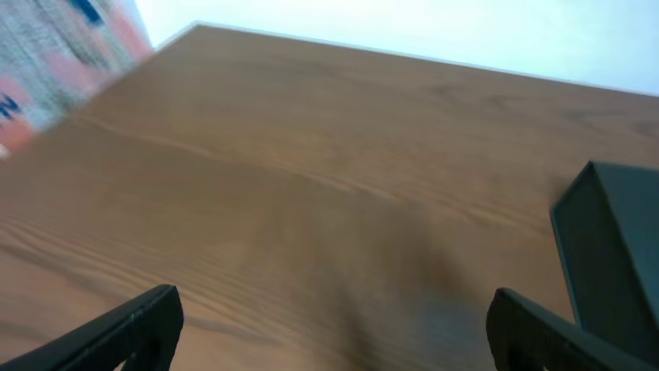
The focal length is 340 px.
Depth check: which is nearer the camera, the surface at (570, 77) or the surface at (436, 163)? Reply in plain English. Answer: the surface at (436, 163)
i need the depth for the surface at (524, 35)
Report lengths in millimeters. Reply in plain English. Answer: Roughly 550 mm from the viewpoint.
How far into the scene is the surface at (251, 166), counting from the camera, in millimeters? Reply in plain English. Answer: I'd estimate 424 mm.
